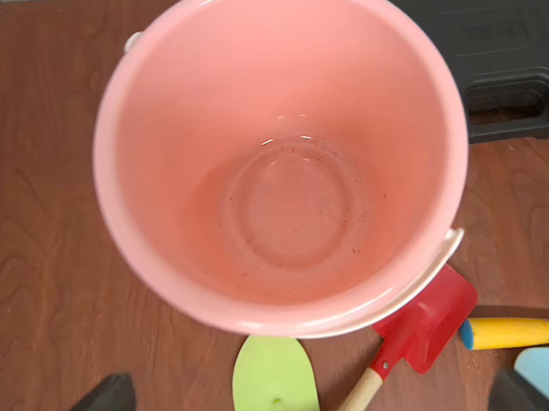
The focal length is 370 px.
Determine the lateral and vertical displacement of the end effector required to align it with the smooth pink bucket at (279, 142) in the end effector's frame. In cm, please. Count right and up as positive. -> -3.7, -6.9
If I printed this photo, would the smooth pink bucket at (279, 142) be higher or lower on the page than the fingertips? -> Higher
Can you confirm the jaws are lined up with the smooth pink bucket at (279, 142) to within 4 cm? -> No
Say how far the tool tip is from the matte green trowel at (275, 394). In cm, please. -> 28.2
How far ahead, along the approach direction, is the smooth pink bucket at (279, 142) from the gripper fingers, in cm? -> 31.4
